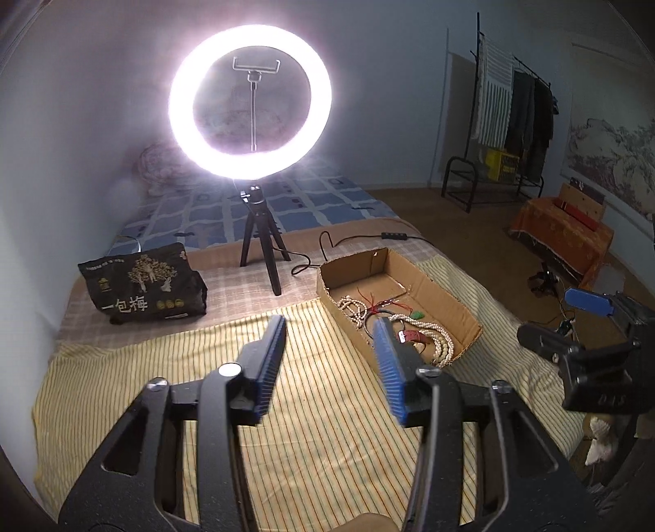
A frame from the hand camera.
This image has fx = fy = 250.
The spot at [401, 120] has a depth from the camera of 174.1 centimetres.
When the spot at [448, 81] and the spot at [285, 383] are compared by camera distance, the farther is the spot at [448, 81].
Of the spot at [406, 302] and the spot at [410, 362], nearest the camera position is the spot at [410, 362].
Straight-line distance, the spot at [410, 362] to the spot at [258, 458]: 27.6 centimetres.
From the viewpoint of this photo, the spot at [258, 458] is 22.5 centimetres away.
